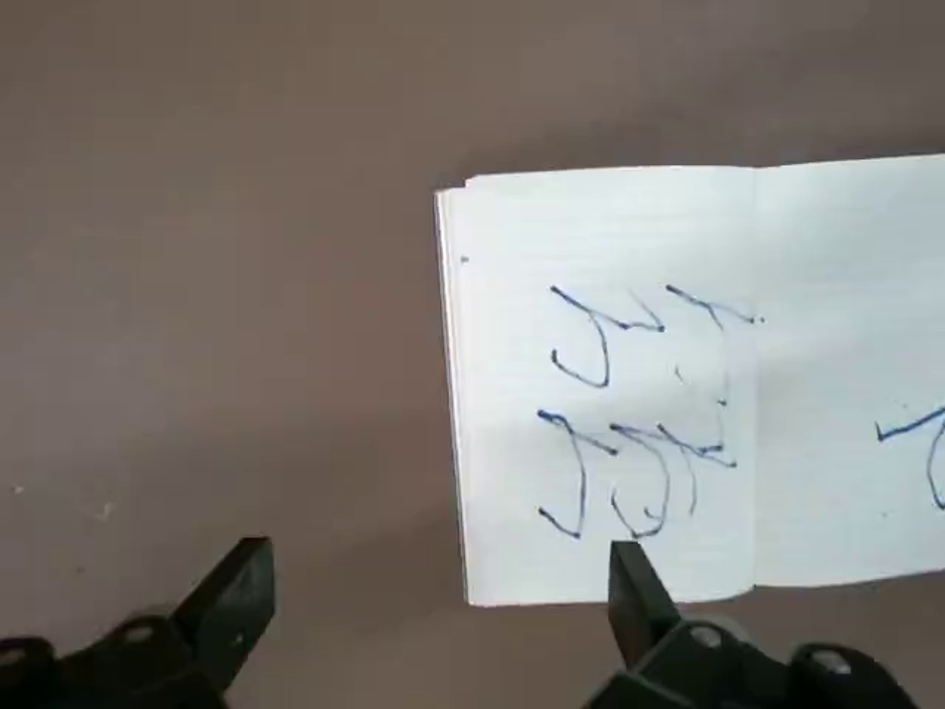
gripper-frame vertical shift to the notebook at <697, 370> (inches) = up: 1.2
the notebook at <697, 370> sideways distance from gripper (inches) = right: 4.5
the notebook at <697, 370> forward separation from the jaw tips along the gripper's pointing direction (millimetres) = 126
